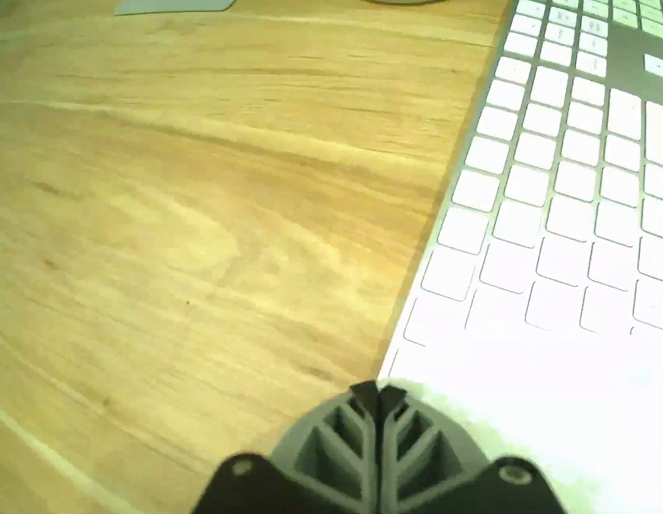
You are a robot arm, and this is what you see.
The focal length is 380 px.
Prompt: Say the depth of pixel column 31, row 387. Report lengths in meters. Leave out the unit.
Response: 0.153

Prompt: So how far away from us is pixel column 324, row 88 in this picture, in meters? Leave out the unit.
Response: 0.200

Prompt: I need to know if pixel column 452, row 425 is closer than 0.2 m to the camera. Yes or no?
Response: Yes

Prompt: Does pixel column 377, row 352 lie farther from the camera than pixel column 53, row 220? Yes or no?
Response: No

